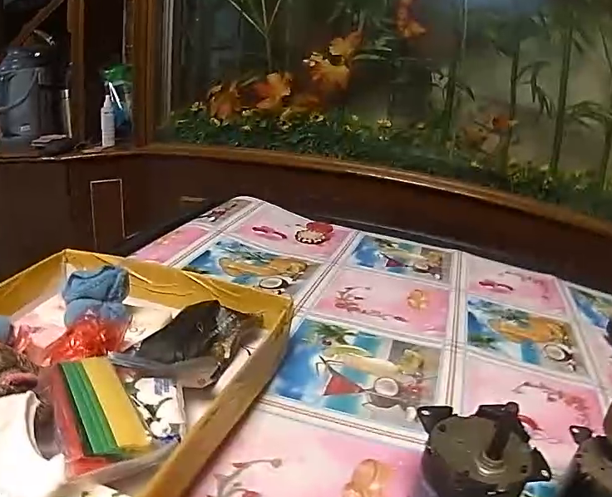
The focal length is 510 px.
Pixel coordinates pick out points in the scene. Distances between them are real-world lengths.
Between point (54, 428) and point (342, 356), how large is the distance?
0.620ft

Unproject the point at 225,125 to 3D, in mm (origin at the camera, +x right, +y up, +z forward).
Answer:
(-221, 365, 1461)

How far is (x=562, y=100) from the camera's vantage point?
1231 mm

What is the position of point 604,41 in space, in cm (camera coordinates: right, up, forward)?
(79.7, 61.2, 114.8)

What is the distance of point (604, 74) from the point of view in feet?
3.853

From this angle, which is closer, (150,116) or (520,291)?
(520,291)

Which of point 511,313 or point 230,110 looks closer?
point 511,313

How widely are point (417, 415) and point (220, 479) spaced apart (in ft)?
0.401

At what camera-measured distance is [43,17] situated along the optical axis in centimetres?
158.2

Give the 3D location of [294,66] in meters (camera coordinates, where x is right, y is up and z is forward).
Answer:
(-0.020, 0.511, 1.372)

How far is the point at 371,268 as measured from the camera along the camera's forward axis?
49.4 cm

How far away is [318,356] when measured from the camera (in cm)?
33.0

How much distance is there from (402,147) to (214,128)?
1.741 ft

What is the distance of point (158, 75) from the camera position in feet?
4.839

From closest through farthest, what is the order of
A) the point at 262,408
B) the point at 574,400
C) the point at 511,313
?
the point at 262,408 → the point at 574,400 → the point at 511,313

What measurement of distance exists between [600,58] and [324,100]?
30.51 inches

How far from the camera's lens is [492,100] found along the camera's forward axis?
1280 millimetres

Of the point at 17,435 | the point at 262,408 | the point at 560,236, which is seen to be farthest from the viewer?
the point at 560,236

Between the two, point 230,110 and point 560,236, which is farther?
point 230,110

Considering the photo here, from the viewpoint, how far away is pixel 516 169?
128.3cm

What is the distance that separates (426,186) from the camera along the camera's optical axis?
1.299m

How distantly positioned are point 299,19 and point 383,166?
0.470 meters

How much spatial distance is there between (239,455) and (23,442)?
0.344 feet
